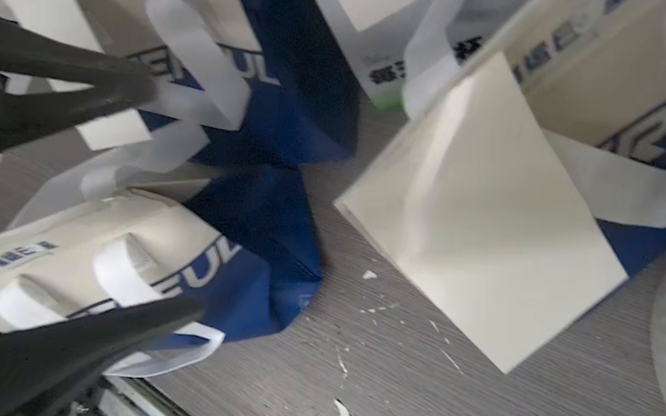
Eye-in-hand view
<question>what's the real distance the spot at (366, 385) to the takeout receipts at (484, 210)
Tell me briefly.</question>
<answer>It's about 270 millimetres.</answer>
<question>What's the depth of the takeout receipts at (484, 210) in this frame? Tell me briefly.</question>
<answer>I'd say 187 millimetres.</answer>
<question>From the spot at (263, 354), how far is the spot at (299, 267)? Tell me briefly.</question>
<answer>Approximately 96 millimetres.</answer>
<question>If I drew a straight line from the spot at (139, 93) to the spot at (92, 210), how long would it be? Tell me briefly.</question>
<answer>Straight line: 90 millimetres.</answer>
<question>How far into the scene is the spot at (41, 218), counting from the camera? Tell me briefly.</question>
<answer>The camera is 237 millimetres from the spot at (41, 218).</answer>
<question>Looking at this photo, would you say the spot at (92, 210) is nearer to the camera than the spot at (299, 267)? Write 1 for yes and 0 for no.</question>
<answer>1</answer>
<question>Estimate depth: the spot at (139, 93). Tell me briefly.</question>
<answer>About 179 millimetres from the camera.</answer>
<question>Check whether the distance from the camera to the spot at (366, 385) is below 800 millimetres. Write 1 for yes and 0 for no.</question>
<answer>1</answer>
